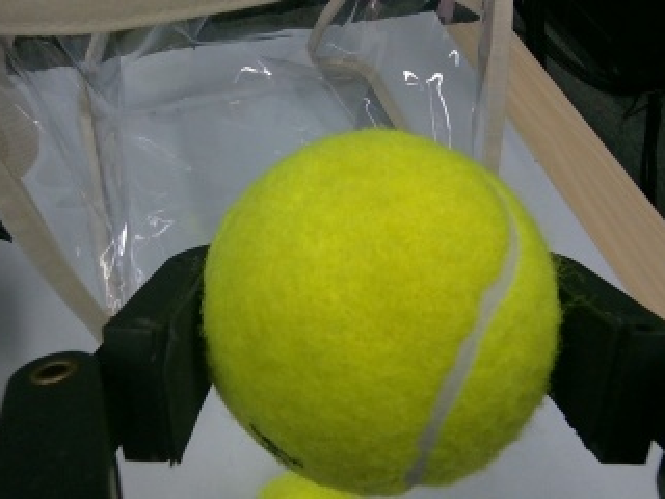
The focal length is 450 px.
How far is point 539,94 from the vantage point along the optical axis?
0.452 metres

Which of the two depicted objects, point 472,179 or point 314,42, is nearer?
point 472,179

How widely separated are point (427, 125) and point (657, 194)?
1.173m

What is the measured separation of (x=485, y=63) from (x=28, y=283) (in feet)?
0.998

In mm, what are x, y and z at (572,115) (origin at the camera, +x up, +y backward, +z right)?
(132, -442, 236)

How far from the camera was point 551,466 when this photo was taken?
26.7 centimetres

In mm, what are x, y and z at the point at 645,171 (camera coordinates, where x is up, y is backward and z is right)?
(218, -1261, 876)

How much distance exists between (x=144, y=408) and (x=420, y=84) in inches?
15.78

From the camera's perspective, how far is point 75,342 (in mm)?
271

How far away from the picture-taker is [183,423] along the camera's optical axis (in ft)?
0.228

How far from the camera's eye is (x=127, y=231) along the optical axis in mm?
311

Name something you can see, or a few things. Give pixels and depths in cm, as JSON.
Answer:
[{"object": "bag", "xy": [223, 134], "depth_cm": 36.1}, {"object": "held tennis ball", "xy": [379, 312], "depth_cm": 4.9}]

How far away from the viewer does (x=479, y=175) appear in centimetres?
6.1

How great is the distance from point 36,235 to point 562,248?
0.334 meters

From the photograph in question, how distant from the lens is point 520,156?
382 mm

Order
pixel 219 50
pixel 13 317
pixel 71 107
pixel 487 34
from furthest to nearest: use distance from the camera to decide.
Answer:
pixel 219 50 > pixel 71 107 > pixel 13 317 > pixel 487 34

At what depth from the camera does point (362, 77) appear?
1.319ft

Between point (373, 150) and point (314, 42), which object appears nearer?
point (373, 150)
